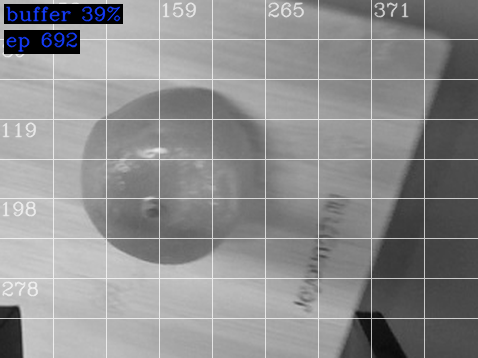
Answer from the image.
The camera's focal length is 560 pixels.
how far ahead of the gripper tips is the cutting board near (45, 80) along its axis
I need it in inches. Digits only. 5
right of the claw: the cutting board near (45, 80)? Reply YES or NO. NO
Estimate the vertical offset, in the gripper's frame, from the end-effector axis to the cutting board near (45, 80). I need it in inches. 3 up
